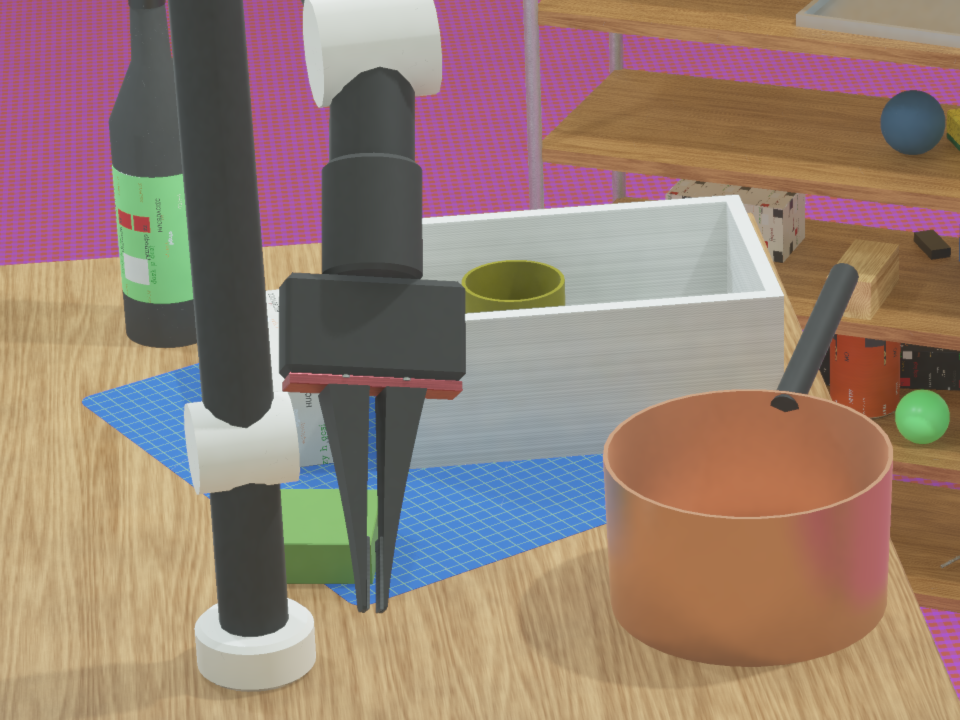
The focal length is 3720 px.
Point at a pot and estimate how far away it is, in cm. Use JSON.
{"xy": [752, 470], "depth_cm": 268.1}
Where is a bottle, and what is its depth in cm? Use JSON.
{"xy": [151, 189], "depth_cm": 297.3}
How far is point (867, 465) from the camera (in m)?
2.619
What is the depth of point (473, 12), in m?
5.648
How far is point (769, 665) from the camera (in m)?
2.531
